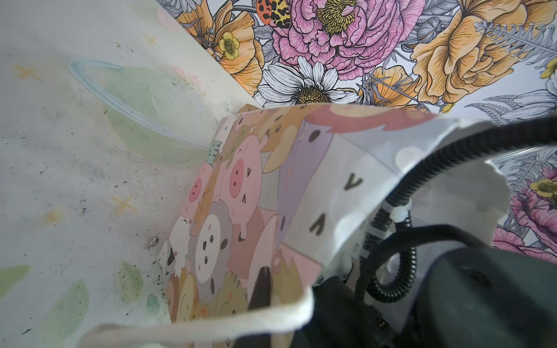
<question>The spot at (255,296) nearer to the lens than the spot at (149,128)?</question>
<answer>yes</answer>
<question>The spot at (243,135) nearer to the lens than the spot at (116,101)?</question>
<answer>yes</answer>
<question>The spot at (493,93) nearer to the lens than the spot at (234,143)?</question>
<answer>no</answer>
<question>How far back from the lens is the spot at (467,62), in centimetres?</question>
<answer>51.6</answer>
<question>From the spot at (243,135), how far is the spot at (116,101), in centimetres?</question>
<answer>24.2</answer>
